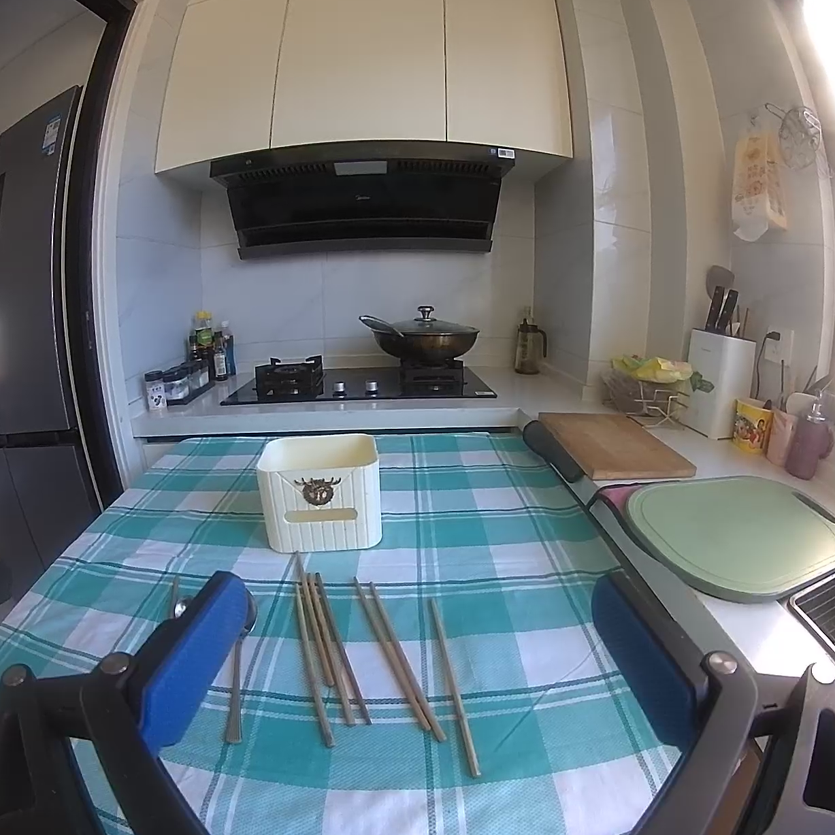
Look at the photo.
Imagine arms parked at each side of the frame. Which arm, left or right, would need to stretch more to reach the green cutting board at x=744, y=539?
left

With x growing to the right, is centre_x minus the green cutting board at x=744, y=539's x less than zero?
yes

